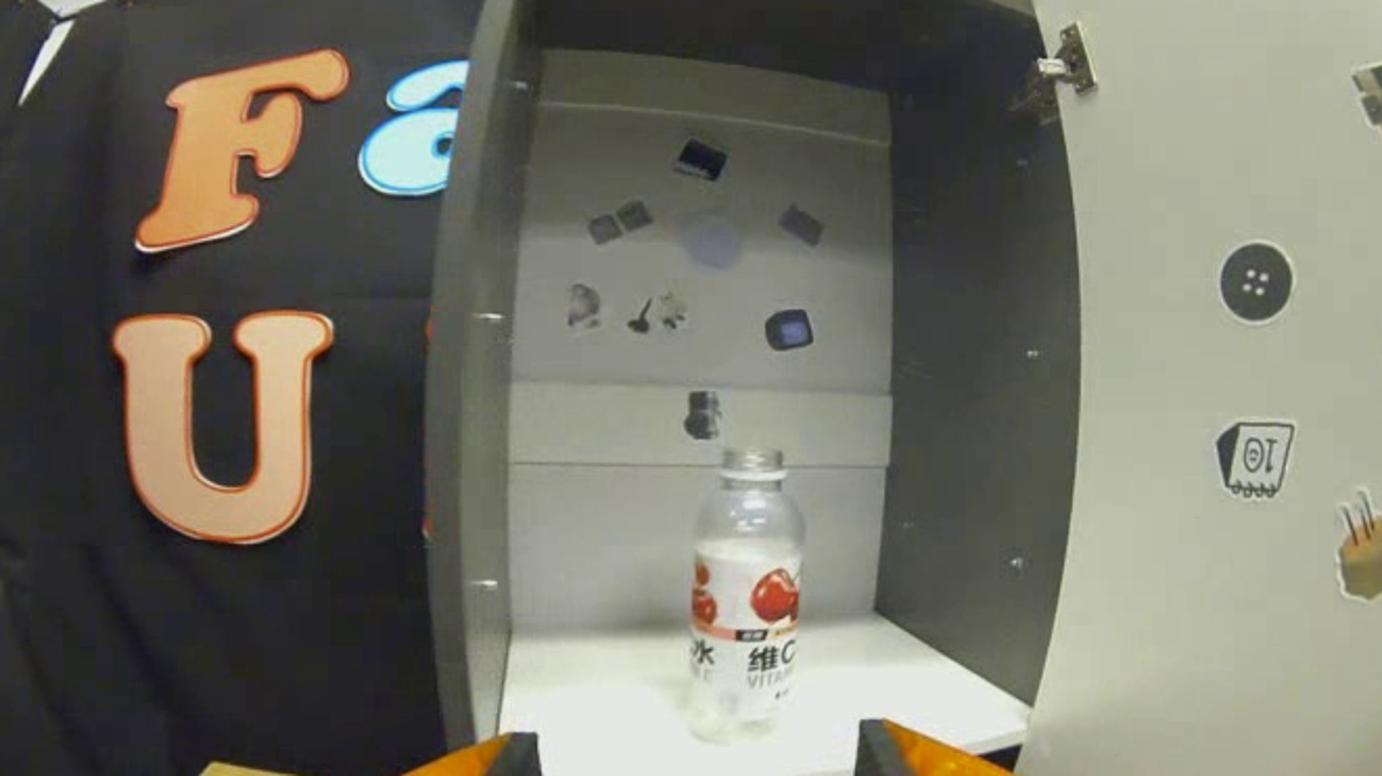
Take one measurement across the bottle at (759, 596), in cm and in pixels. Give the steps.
Real span ≈ 6.2 cm
Opposite edges: (693, 592), (799, 599)
Span in the image = √((799 − 693)² + (599 − 592)²) = 106 px
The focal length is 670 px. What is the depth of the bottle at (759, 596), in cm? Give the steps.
Distance from the camera = focal length × real span / span in the image = 670 × 6.2 / 106 = 39.2 cm
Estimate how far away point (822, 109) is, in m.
0.636
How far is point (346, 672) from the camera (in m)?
0.717
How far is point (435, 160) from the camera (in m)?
0.743
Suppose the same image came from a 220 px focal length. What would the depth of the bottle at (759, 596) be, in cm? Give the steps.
Distance from the camera = focal length × real span / span in the image = 220 × 6.2 / 106 = 12.9 cm
